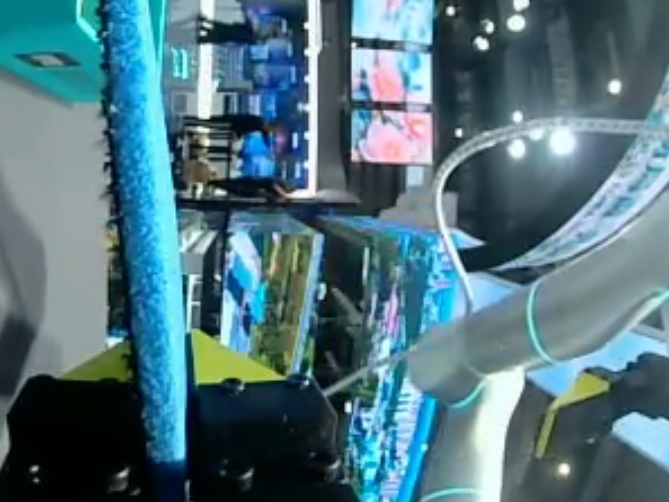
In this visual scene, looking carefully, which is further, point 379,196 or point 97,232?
point 379,196

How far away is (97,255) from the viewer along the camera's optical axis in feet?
2.70

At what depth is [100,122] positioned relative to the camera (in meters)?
0.76

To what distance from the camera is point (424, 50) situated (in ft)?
21.15

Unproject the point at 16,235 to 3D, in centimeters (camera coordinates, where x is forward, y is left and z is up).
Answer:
(47.4, 37.0, 0.7)

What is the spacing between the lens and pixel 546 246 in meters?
5.03

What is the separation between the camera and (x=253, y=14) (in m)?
5.70

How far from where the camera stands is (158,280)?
0.233ft

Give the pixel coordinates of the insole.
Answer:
[136, 140]

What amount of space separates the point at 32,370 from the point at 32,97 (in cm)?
36.7

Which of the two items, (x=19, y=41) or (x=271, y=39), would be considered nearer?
(x=19, y=41)

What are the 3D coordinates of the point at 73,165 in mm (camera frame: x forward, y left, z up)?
(645, 399, 125)

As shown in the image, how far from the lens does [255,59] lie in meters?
5.87

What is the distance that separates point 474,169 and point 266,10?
11.812 feet

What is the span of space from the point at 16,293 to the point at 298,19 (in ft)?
20.54

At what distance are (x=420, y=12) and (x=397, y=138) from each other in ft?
6.21

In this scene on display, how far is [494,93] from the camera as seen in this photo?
19.933ft
